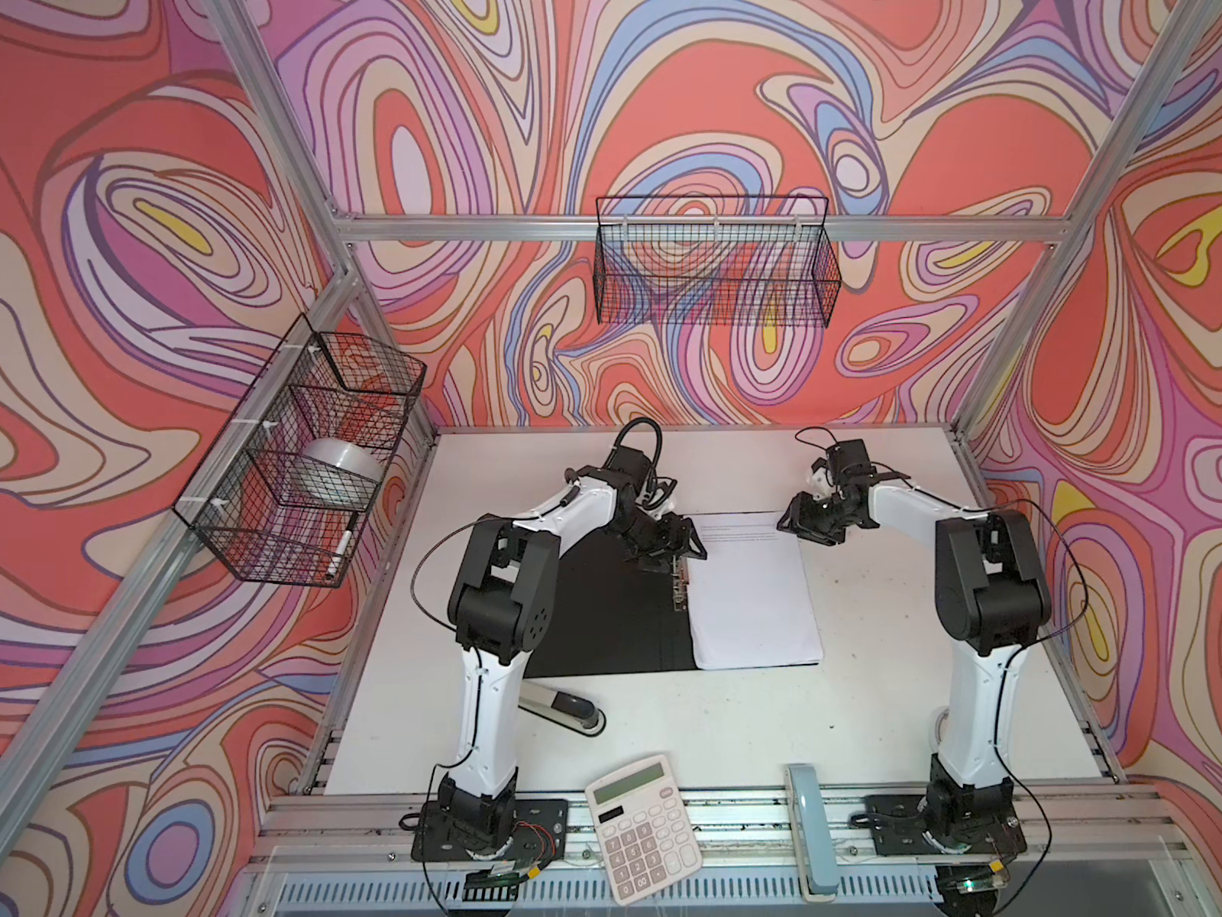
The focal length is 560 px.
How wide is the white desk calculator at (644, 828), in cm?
11.7
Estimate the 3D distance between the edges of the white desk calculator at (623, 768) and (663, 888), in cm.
14.5
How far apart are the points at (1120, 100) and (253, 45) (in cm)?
118.9
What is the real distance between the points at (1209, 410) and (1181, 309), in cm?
14.4
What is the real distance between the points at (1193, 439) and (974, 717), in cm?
47.3
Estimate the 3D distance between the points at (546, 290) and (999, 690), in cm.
92.2
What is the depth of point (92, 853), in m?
0.532
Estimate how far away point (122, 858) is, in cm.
56.1
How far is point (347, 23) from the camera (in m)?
0.726
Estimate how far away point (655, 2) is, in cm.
73.0
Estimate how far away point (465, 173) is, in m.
0.878
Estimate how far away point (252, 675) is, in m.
0.748
